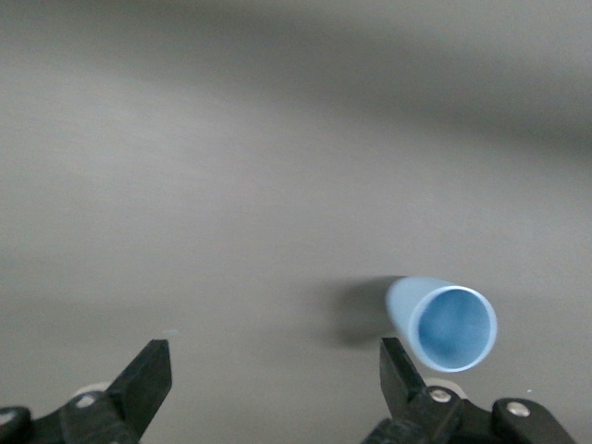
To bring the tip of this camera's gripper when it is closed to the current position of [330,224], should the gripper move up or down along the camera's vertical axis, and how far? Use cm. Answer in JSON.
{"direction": "up", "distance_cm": 6.4}

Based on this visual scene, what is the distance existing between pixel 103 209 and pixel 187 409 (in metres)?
0.246

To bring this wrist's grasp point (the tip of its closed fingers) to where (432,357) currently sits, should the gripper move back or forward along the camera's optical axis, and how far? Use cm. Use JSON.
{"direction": "forward", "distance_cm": 16.8}

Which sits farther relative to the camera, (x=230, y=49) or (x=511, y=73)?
(x=511, y=73)

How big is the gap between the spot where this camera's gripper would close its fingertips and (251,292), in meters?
0.250

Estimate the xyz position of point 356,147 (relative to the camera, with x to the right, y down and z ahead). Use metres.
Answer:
(0.066, -0.090, 0.410)

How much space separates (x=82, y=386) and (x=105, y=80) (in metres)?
0.340

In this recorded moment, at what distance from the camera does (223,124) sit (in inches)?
15.60

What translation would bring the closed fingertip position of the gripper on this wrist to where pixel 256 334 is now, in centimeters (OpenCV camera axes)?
(-3.8, 6.3, 24.9)

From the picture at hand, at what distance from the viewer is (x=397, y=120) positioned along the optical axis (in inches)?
16.21

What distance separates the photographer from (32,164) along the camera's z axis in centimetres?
38.2

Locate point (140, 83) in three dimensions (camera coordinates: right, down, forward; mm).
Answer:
(-172, -154, 386)

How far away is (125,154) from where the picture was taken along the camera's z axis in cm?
38.9

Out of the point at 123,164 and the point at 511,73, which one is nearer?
the point at 123,164

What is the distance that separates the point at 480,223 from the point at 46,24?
1.735 feet

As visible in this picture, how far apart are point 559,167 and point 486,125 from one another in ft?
0.352

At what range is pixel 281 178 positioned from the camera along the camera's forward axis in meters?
0.405

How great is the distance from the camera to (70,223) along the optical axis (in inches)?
15.31

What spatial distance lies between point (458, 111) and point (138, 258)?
0.404m

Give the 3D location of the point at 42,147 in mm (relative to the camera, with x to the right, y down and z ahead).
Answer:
(-276, -84, 382)

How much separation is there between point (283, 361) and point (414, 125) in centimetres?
31.4

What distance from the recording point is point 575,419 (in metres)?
0.452

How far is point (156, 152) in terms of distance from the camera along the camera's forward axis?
0.392 m

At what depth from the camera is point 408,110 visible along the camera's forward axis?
1.353ft

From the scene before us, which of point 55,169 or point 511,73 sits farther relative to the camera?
point 511,73
